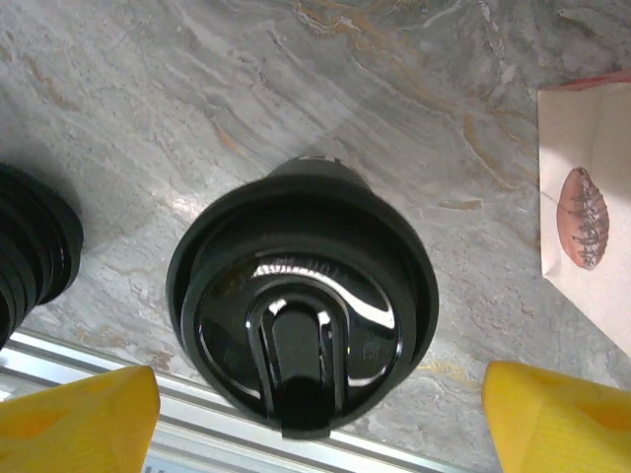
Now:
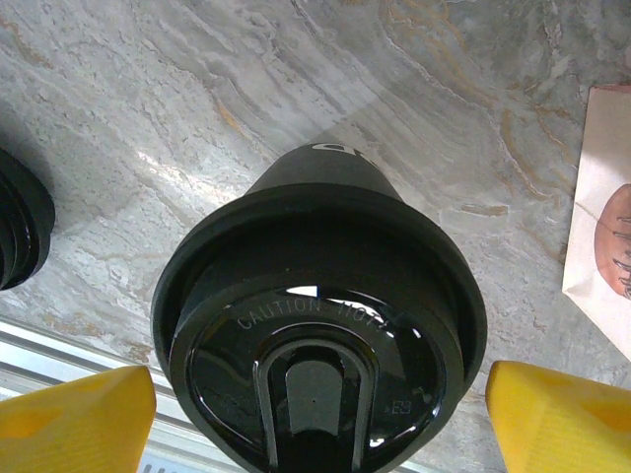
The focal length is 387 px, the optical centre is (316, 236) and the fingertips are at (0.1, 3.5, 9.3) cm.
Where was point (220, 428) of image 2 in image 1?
[226, 382]
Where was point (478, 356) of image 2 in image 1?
[434, 311]
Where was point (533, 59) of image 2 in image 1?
[484, 70]
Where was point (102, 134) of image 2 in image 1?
[121, 163]
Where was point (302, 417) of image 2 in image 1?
[288, 359]
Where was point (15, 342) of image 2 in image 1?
[49, 357]
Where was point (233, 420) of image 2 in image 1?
[236, 374]
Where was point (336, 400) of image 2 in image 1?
[315, 347]
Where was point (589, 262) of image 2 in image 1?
[556, 243]
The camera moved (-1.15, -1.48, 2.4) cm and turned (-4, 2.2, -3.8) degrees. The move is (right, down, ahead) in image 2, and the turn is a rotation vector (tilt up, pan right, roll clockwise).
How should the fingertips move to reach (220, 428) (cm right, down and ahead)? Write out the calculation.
Same point in image 1: (226, 382)
Lens distortion: small
Corrected for the turn = (226, 382) rotated by (4, -2.2, 3.8) degrees = (204, 347)
Disparity in y = 347 − 428 = -81 px
Pixels from centre = 347 − 236 = 111 px
Depth = (focal length × move down − pixels from centre × move ahead) ÷ disparity = (387 × (-1.48) − 111 × 2.4) ÷ (-81) = (-572.76 − 266.4) ÷ (-81) = -839.16 ÷ (-81) = 10.4 cm
Right of the camera = (x − centre x) × depth ÷ focal length = (220 − 316) × 10.4 ÷ 387 = -2.6 cm
Down from the camera = (y − centre y) × depth ÷ focal length = (428 − 236) × 10.4 ÷ 387 = 5.2 cm
From the fingertips = (right, down, depth) − fingertips = (-2.6, 5.2, 10.4) − (0.1, 3.5, 9.3) = (-2.7, 1.7, 1.1) cm
Between the fingers? no
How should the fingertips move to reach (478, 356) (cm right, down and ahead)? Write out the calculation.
Same point in image 1: (434, 311)
Lens distortion: small
Corrected for the turn = (434, 311) rotated by (4, -2.2, 3.8) degrees = (412, 290)
Disparity in x = 412 − 478 = -66 px
Pixels from centre = 412 − 316 = 96 px
Depth = (focal length × move right − pixels from centre × move ahead) ÷ disparity = (387 × (-1.15) − 96 × 2.4) ÷ (-66) = (-445.05 − 230.4) ÷ (-66) = -675.45 ÷ (-66) = 10.2 cm
Right of the camera = (x − centre x) × depth ÷ focal length = (478 − 316) × 10.2 ÷ 387 = 4.3 cm
Down from the camera = (y − centre y) × depth ÷ focal length = (356 − 236) × 10.2 ÷ 387 = 3.2 cm
From the fingertips = (right, down, depth) − fingertips = (4.3, 3.2, 10.2) − (0.1, 3.5, 9.3) = (4.2, -0.3, 0.9) cm
Between the fingers? maybe
